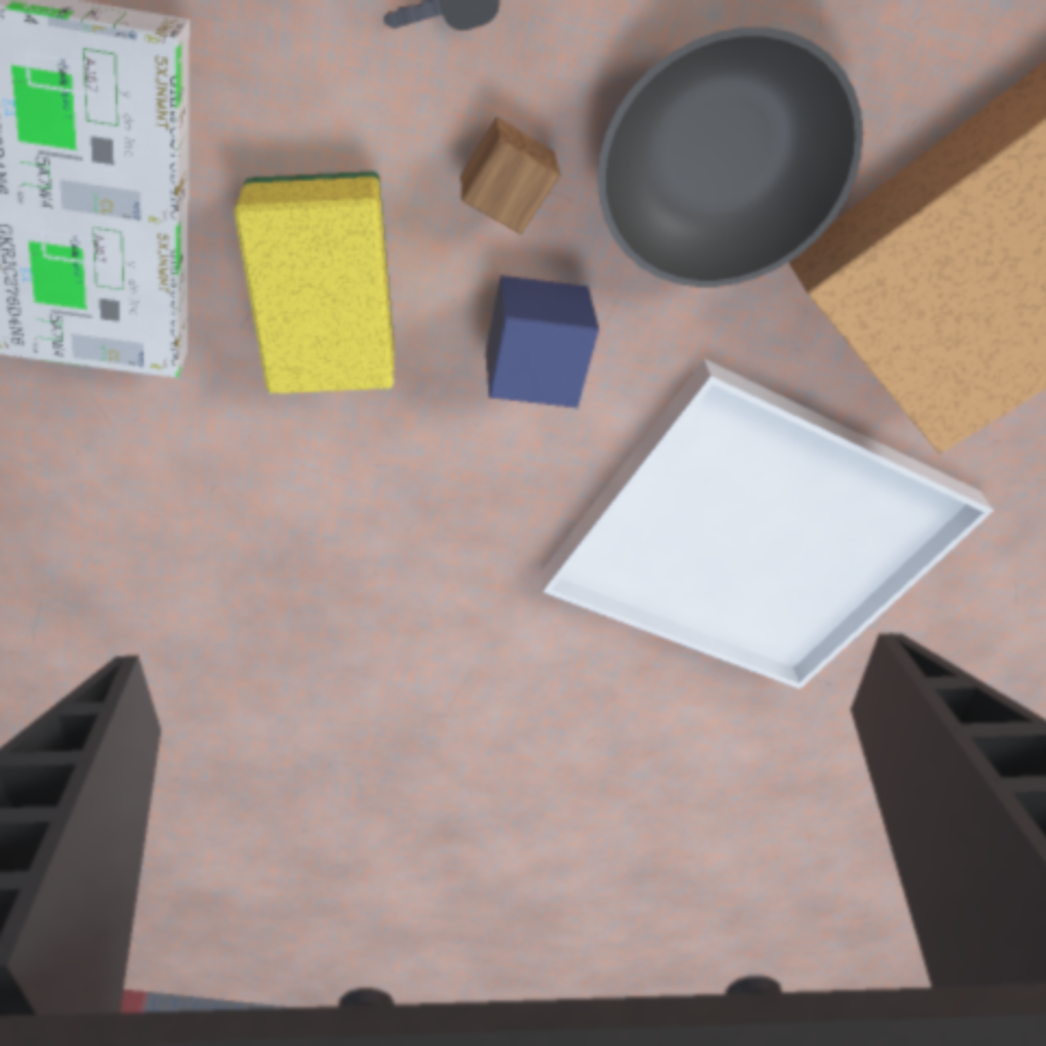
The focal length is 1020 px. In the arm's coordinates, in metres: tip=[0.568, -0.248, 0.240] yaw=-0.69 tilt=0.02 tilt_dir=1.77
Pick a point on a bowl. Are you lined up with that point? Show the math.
Bowl: pixel (731, 157)
Going straight down, the gripper lands at: (459, 52)
Error right in the image ≈ 0.108 m
Error up in the image ≈ -0.040 m
Image right, in the arm's axes = (cos(yaw), sin(yaw)) = (cos(-0.69), sin(-0.69)) = (0.771, -0.637)
Image up, in the arm's axes = (-sin(yaw), cos(yaw)) = (0.637, 0.771)
Move = error right × image right + error up × image up = 0.108 × (0.771, -0.637) + (-0.040) × (0.637, 0.771) = (0.058, -0.100) m
Goal = tip + move = (0.568, -0.248) + (0.058, -0.100) = (0.626, -0.348) m
Distance to move = √(0.058² + (-0.100)²) = 0.116 m
Lined up (within 0.02 m)? 0.116 ≥ 0.02, so no
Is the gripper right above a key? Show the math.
Key: pixel (449, 11)
Going straight down, the gripper lands at: (459, 52)
Error right in the image ≈ -0.004 m
Error up in the image ≈ 0.015 m
Image right, in the arm's axes = (cos(yaw), sin(yaw)) = (cos(-0.69), sin(-0.69)) = (0.771, -0.637)
Image up, in the arm's axes = (-sin(yaw), cos(yaw)) = (0.637, 0.771)
Move = error right × image right + error up × image up = -0.004 × (0.771, -0.637) + 0.015 × (0.637, 0.771) = (0.006, 0.014) m
Goal = tip + move = (0.568, -0.248) + (0.006, 0.014) = (0.574, -0.234) m
Distance to move = √(0.006² + 0.014²) = 0.015 m
Lined up (within 0.02 m)? 0.015 < 0.02, so yes
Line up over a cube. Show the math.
Cube: pixel (508, 175)
Going straight down, the gripper lands at: (459, 52)
Error right in the image ≈ 0.019 m
Error up in the image ≈ -0.037 m
Image right, in the arm's axes = (cos(yaw), sin(yaw)) = (cos(-0.69), sin(-0.69)) = (0.771, -0.637)
Image up, in the arm's axes = (-sin(yaw), cos(yaw)) = (0.637, 0.771)
Move = error right × image right + error up × image up = 0.019 × (0.771, -0.637) + (-0.037) × (0.637, 0.771) = (-0.009, -0.041) m
Goal = tip + move = (0.568, -0.248) + (-0.009, -0.041) = (0.559, -0.289) m
Distance to move = √((-0.009)² + (-0.041)²) = 0.042 m
Lined up to begin with (within 0.02 m)? 0.042 ≥ 0.02, so no
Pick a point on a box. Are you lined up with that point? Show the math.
Box: pixel (27, 175)
Going straight down, the gripper lands at: (459, 52)
Error right in the image ≈ -0.166 m
Error up in the image ≈ -0.035 m
Image right, in the arm's axes = (cos(yaw), sin(yaw)) = (cos(-0.69), sin(-0.69)) = (0.771, -0.637)
Image up, in the arm's axes = (-sin(yaw), cos(yaw)) = (0.637, 0.771)
Move = error right × image right + error up × image up = -0.166 × (0.771, -0.637) + (-0.035) × (0.637, 0.771) = (-0.150, 0.079) m
Goal = tip + move = (0.568, -0.248) + (-0.150, 0.079) = (0.418, -0.169) m
Distance to move = √((-0.150)² + 0.079²) = 0.170 m
Lined up (within 0.02 m)? 0.170 ≥ 0.02, so no
